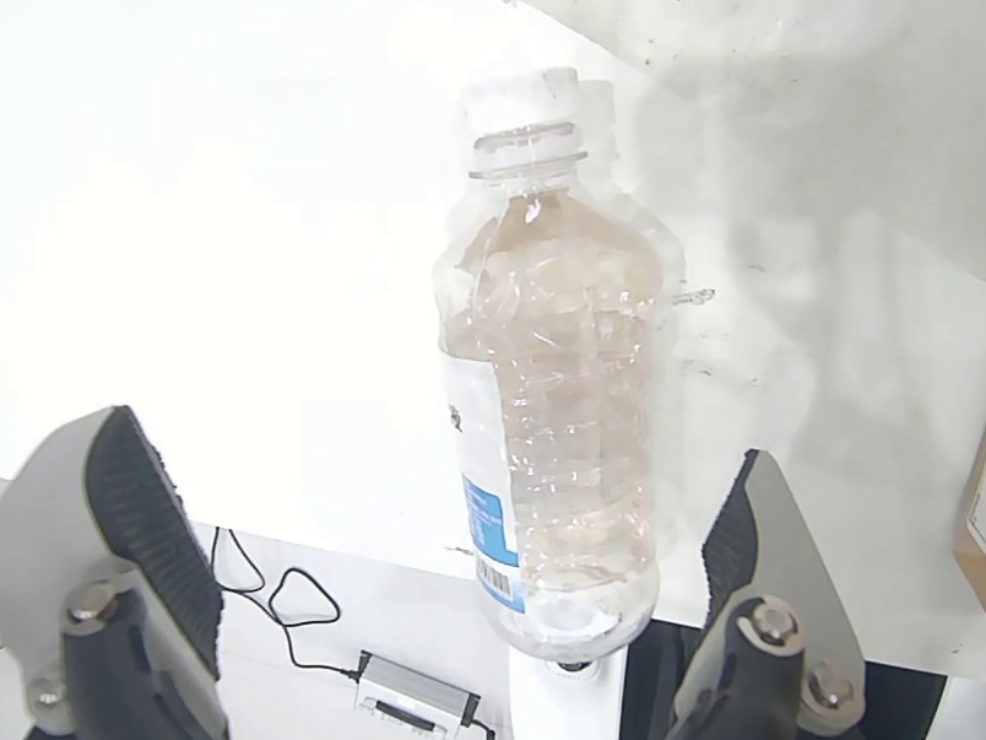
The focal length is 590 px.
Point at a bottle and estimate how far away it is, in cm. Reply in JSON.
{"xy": [547, 292], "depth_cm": 15.4}
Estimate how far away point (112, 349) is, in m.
0.280
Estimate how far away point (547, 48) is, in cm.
17.1
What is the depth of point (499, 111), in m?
0.182
